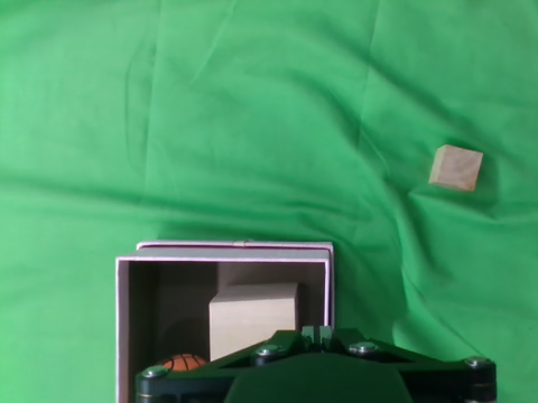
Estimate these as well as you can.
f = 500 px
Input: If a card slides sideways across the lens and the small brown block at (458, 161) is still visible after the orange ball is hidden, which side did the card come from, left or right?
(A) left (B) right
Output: (A) left
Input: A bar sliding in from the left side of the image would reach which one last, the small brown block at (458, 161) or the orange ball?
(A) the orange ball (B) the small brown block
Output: (B) the small brown block
